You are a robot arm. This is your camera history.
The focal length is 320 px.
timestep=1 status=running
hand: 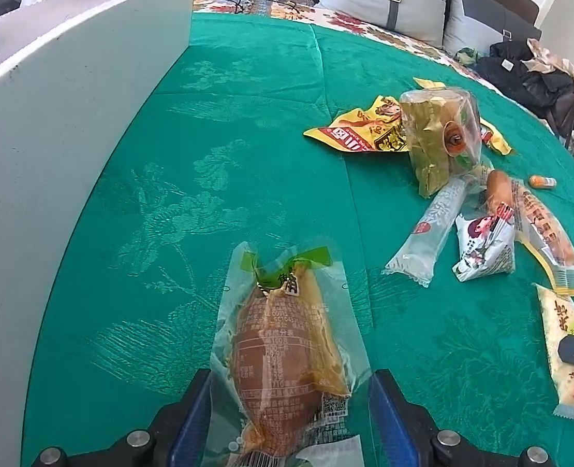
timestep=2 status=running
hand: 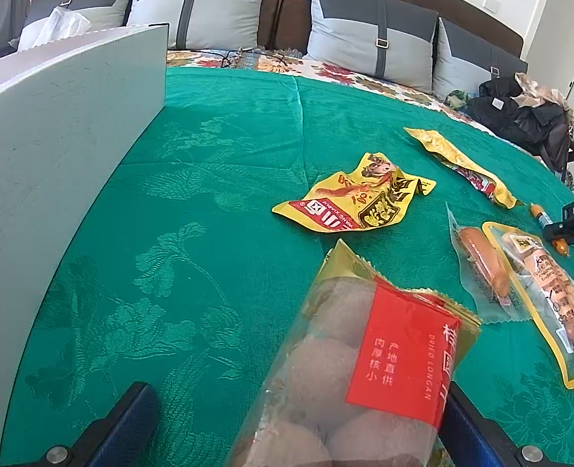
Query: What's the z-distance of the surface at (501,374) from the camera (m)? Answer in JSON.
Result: {"value_m": 0.14}
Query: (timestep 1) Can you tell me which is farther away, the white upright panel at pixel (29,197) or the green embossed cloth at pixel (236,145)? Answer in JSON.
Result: {"value": "green embossed cloth"}
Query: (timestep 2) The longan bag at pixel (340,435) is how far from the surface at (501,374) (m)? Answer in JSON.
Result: {"value_m": 0.13}
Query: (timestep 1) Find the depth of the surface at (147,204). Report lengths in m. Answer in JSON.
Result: {"value_m": 0.17}
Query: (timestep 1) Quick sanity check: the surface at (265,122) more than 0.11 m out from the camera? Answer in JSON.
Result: {"value": true}
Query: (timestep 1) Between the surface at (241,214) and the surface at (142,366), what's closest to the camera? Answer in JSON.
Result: {"value": "surface at (142,366)"}
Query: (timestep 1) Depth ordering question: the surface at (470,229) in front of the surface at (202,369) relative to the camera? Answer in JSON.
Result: {"value": false}
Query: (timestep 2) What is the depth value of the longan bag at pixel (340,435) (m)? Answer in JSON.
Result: {"value_m": 0.07}
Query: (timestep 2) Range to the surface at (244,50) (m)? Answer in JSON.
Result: {"value_m": 1.07}
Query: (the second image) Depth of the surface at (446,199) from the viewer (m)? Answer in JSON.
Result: {"value_m": 0.27}
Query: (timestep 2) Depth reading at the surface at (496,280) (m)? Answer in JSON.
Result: {"value_m": 0.18}
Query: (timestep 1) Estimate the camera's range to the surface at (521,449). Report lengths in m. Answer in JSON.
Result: {"value_m": 0.11}
